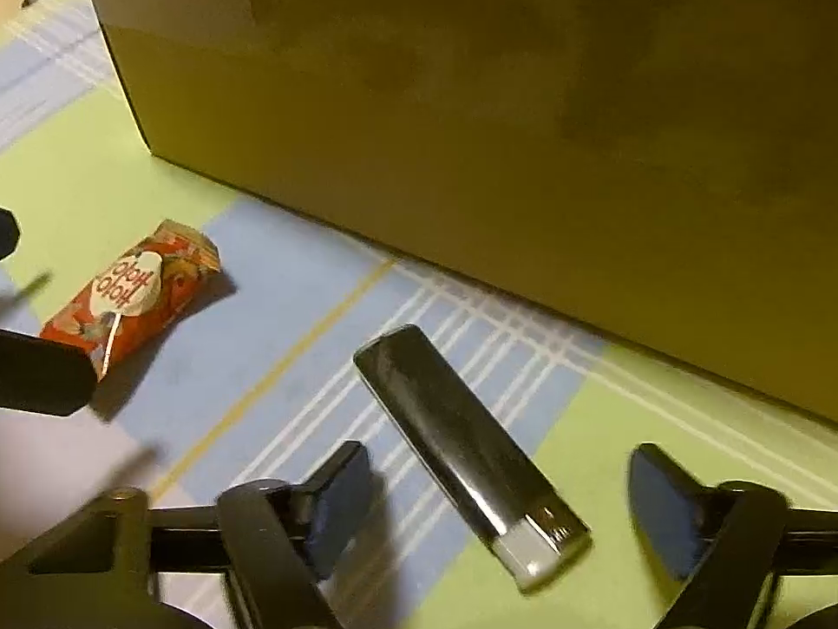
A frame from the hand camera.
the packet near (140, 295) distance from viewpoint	18.1 cm
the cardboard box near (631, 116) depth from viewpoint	13.3 cm
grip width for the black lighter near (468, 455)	2.3 cm
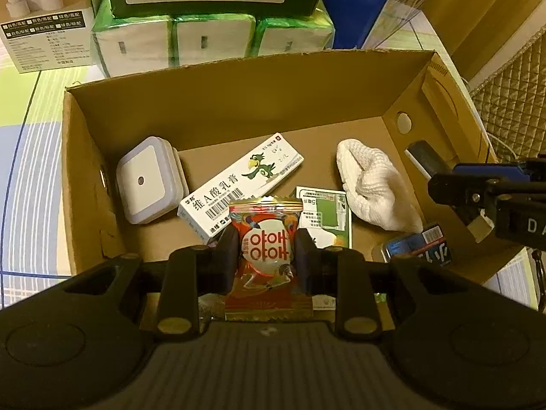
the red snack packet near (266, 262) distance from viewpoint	14.2 cm
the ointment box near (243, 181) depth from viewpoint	28.0 cm
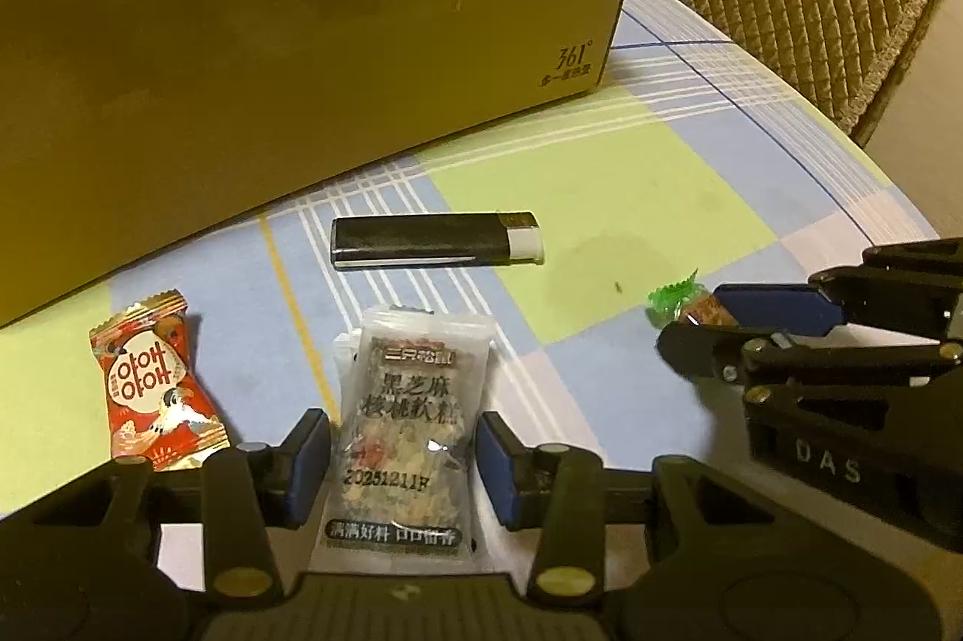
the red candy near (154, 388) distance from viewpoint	15.9 cm
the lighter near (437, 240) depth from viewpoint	21.0 cm
